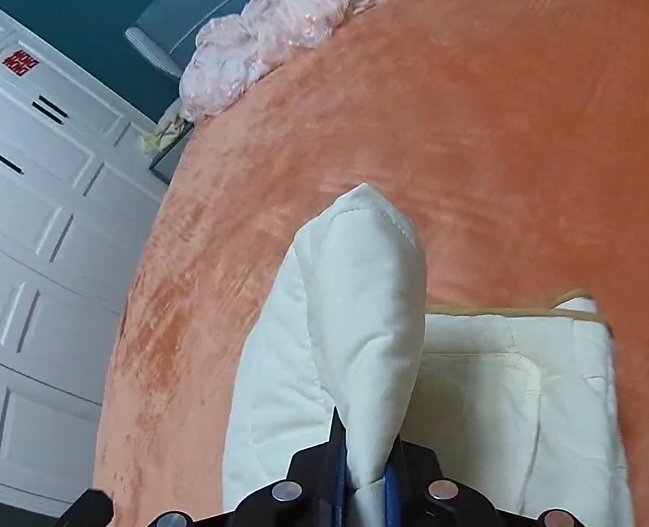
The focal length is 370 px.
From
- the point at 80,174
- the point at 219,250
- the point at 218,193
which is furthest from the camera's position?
the point at 80,174

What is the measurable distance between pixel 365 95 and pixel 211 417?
569mm

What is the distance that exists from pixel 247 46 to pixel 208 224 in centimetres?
84.7

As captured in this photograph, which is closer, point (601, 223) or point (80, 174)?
point (601, 223)

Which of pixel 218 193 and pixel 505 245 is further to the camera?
pixel 218 193

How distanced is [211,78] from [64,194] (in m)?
0.83

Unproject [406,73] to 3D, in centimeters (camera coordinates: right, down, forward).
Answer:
(13.1, -33.7, 58.6)

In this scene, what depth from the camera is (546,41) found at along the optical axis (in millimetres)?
423

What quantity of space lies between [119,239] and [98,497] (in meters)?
1.70

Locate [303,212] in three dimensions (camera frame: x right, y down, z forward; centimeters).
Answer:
(-3.0, -7.3, 53.2)

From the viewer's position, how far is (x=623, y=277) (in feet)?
0.71

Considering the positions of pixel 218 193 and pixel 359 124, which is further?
pixel 218 193

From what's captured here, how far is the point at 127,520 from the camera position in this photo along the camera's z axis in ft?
1.44

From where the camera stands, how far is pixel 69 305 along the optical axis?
1246 millimetres

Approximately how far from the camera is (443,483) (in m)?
0.07

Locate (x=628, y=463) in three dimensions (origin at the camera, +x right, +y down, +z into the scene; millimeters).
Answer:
(190, 118, 151)

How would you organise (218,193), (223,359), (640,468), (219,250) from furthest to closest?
(218,193), (219,250), (223,359), (640,468)

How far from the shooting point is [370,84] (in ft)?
2.09

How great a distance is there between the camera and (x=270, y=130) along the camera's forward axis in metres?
0.83

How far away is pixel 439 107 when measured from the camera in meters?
0.47

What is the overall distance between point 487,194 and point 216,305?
0.41 metres

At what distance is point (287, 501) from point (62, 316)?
153.3cm

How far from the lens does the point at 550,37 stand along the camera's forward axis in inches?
16.73
